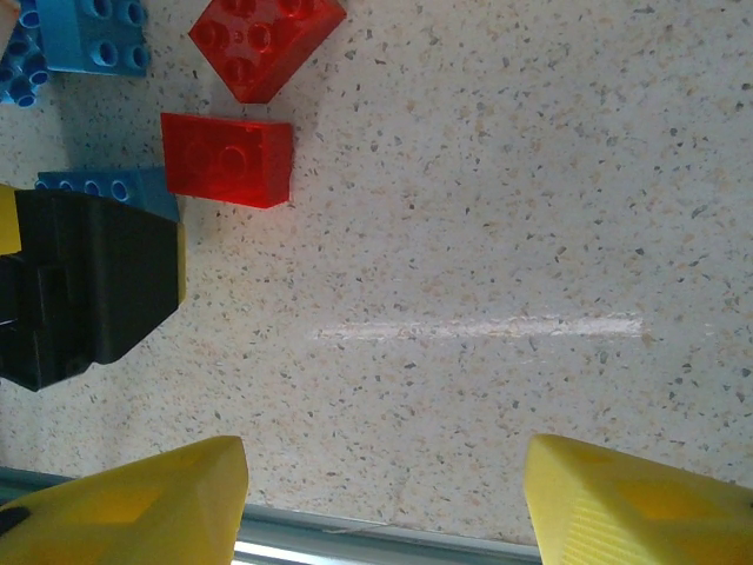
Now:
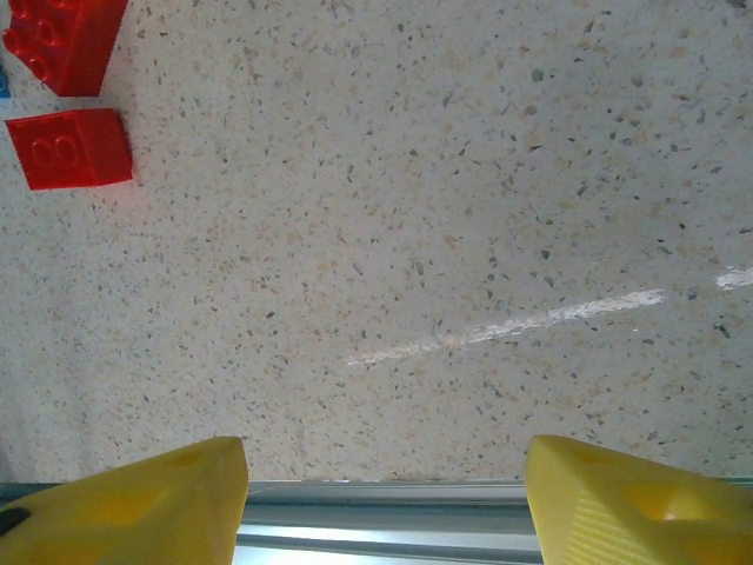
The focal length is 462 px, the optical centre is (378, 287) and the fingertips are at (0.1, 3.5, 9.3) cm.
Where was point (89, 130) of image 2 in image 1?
[269, 147]
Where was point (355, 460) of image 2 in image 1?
[459, 515]
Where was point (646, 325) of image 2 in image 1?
out of view
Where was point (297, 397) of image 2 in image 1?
[412, 447]
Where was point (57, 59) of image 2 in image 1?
[256, 65]
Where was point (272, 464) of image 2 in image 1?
[356, 503]
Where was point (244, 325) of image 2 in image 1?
[373, 369]
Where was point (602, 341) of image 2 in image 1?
out of view
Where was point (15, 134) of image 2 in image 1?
[170, 129]
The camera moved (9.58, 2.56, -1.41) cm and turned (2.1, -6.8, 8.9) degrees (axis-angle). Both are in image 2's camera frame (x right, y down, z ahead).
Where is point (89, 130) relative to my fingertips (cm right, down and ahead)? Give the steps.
Match in image 1: (269, 147)
Lens distortion: small
Corrected for the turn = (269, 147) rotated by (-2.1, 6.8, -8.9) degrees = (308, 182)
Shift in x = 308 - 89 = 219 px
Pixels from centre = 308 - 378 = -70 px
Depth = (focal length * move right - pixels from centre * move ahead) / shift = (462 * 9.58 - (-70) * (-1.41)) / 219 = (4425.96 - 98.7) / 219 = 4327.26 / 219 = 19.8 cm
Right of the camera = (x - centre x) * depth / focal length = (89 - 378) * 19.8 / 462 = -12.4 cm
Down from the camera = (y - centre y) * depth / focal length = (130 - 287) * 19.8 / 462 = -6.7 cm
Offset = (right, down, depth) - fingertips = (-12.4, -6.7, 19.8) - (0.1, 3.5, 9.3) = (-12.5, -10.2, 10.5) cm
Between the fingers? no
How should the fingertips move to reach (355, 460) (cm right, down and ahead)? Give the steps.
Match in image 1: (459, 515)
Lens distortion: small
Corrected for the turn = (459, 515) rotated by (-2.1, 6.8, -8.9) degrees = (557, 524)
Shift in x = 557 - 355 = 202 px
Pixels from centre = 557 - 378 = 179 px
Depth = (focal length * move right - pixels from centre * move ahead) / shift = (462 * 9.58 - 179 * (-1.41)) / 202 = (4425.96 - (-252.39)) / 202 = 4678.35 / 202 = 23.2 cm
Right of the camera = (x - centre x) * depth / focal length = (355 - 378) * 23.2 / 462 = -1.2 cm
Down from the camera = (y - centre y) * depth / focal length = (460 - 287) * 23.2 / 462 = 8.7 cm
Offset = (right, down, depth) - fingertips = (-1.2, 8.7, 23.2) - (0.1, 3.5, 9.3) = (-1.3, 5.2, 13.9) cm
Between the fingers? no
